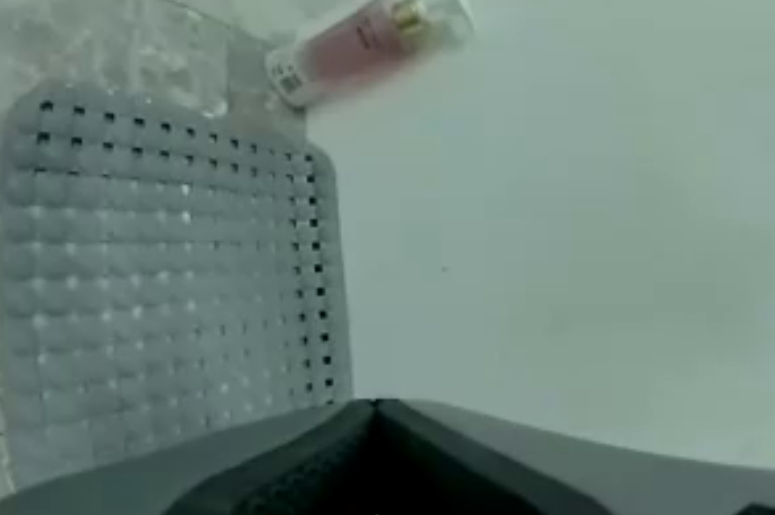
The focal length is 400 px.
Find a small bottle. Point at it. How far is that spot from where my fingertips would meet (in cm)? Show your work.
Where the fingertips would meet: pixel (388, 395), depth ≈ 11.0 cm
Small bottle: pixel (390, 30), depth ≈ 39.5 cm
Ahead = object depth - fingertip depth = 39.5 - 11.0 = 28.5 cm
Right of the fingertips ≈ 2.3 cm
Down from the fingertips ≈ -24.3 cm
Total distance = sqrt(ahead^2 + right^2 + down^2) = sqrt(28.5^2 + 2.3^2 + (-24.3)^2) = 37.5 cm
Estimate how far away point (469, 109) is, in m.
0.392
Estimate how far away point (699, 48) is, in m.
0.266
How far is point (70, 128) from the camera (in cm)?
28.6
